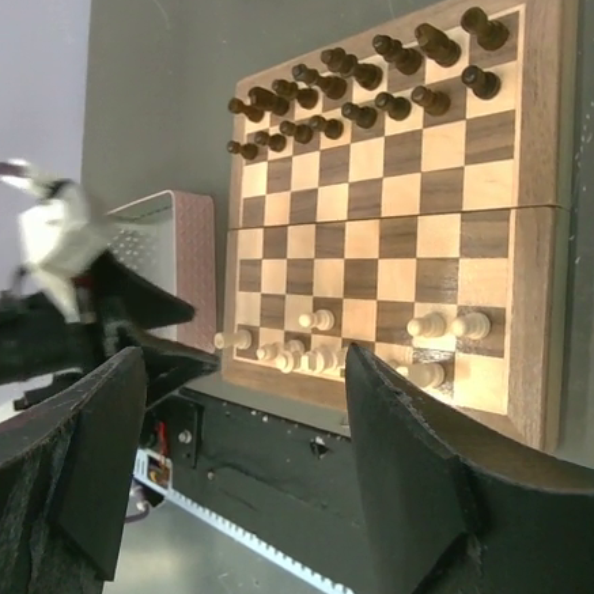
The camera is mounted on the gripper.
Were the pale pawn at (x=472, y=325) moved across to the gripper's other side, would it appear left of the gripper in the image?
Yes
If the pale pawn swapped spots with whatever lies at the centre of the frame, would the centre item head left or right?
Right
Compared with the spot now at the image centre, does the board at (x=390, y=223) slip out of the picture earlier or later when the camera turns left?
Earlier
